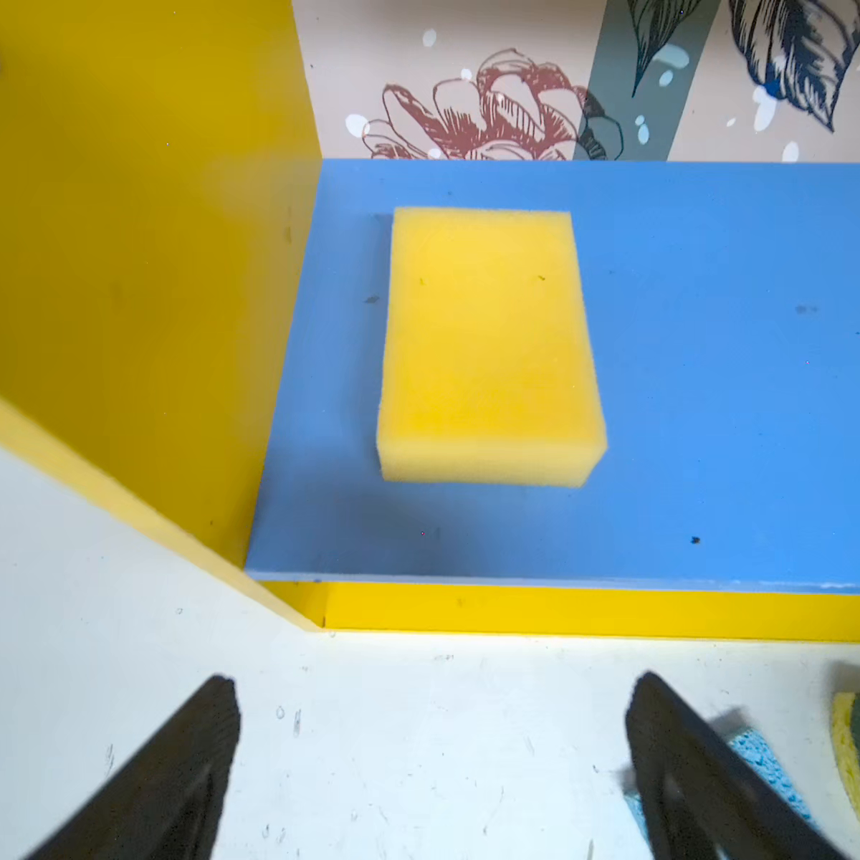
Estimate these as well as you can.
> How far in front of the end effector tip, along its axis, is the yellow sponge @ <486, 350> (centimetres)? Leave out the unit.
9.4
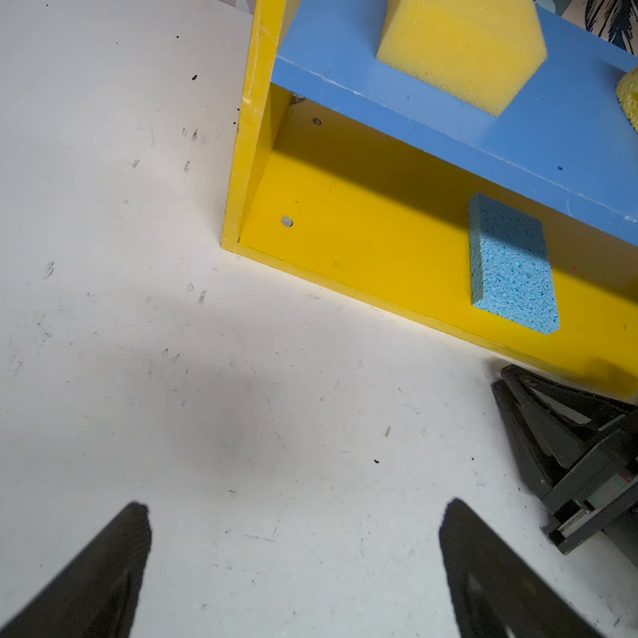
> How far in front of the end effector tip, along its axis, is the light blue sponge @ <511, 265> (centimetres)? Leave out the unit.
24.1
